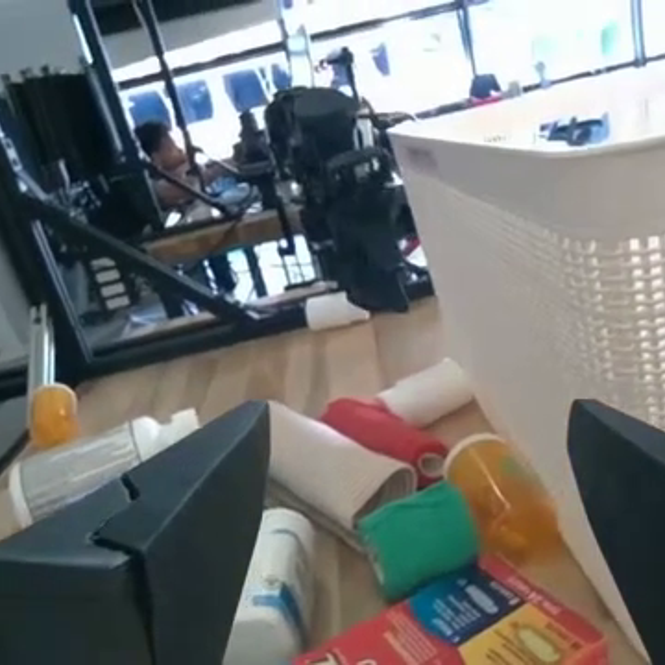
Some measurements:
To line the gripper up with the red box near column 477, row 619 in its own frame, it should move 3cm to the right and 15cm down.
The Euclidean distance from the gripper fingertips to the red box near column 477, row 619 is 18cm.
